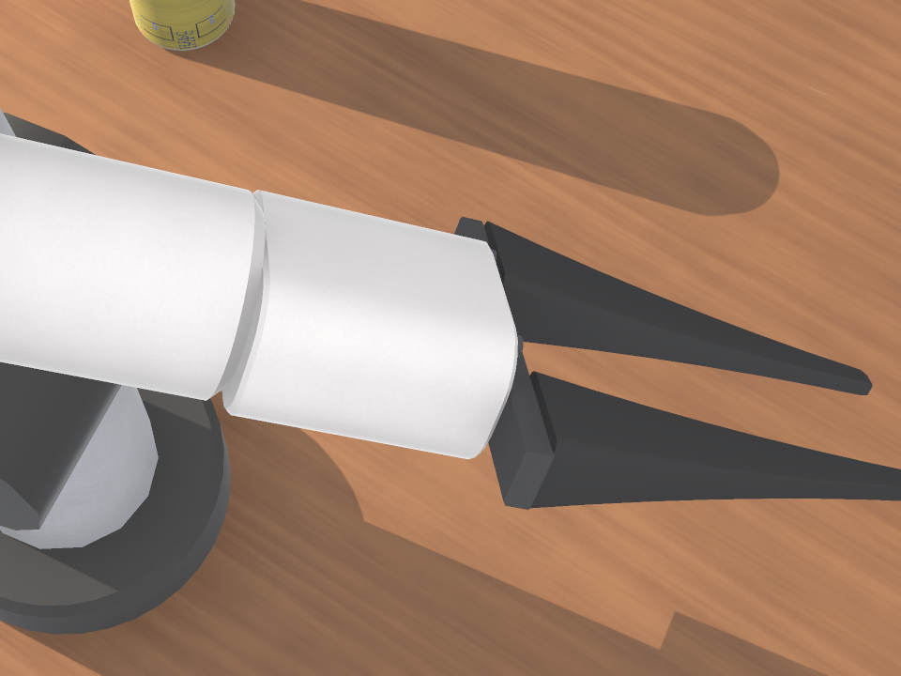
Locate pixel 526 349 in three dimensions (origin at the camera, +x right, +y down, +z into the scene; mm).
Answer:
(36, 6, 821)

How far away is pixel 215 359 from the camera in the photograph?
0.34 m

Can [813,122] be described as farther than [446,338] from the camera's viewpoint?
Yes

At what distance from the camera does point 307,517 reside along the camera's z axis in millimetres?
784

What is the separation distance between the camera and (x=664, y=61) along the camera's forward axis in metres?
0.89

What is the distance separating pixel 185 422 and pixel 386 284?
17.07 inches

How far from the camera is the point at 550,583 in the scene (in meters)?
0.77

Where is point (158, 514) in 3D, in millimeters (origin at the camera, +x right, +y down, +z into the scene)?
(-128, 77, 748)

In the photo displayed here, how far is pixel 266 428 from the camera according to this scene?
2.634ft

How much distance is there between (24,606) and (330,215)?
42.2 centimetres

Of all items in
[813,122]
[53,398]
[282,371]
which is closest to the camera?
[282,371]

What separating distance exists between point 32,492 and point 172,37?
0.35m

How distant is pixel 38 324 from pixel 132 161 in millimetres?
548

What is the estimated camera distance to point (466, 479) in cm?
79.3

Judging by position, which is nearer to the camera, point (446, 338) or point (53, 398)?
point (446, 338)

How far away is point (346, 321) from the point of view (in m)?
0.34

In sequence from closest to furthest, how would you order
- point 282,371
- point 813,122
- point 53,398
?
point 282,371, point 53,398, point 813,122

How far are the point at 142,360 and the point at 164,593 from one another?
1.438ft

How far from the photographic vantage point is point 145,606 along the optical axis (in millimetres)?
753

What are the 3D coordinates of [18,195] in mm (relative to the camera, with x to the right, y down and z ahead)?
(-82, -27, 324)

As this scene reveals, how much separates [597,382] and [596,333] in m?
0.42

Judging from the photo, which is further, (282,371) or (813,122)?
(813,122)

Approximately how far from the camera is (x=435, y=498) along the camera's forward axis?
78.9cm
